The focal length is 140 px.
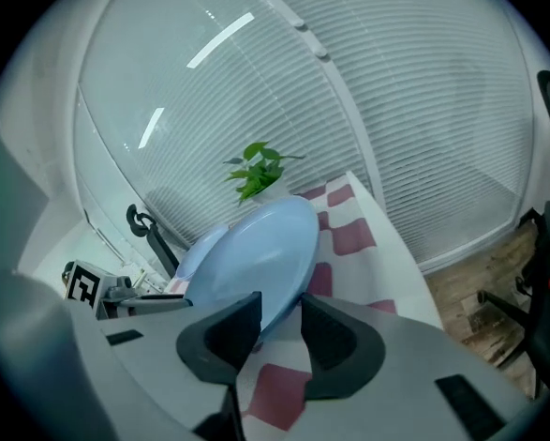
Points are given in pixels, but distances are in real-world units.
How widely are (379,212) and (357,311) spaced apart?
7.51 inches

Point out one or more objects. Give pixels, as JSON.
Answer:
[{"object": "plate", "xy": [251, 256]}]

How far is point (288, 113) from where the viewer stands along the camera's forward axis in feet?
1.18

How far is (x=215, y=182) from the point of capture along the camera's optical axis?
0.56 metres

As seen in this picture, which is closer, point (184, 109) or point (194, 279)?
point (194, 279)

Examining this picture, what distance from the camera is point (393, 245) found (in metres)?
0.14

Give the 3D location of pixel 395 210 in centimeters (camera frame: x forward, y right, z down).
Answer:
(43.0, 45.2, -3.9)

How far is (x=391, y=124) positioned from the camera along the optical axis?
28.8cm

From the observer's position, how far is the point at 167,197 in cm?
67.3

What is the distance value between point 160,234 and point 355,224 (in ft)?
3.75

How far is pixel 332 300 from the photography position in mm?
86

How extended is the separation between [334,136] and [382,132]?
0.474 feet

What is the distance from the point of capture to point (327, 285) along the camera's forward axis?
0.16 metres

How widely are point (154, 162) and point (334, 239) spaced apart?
2.742 ft

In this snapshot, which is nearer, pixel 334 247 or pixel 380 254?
pixel 380 254

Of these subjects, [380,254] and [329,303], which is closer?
[329,303]

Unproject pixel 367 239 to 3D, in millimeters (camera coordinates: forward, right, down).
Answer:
(176, 131, 27)

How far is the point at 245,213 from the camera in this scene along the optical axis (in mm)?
616
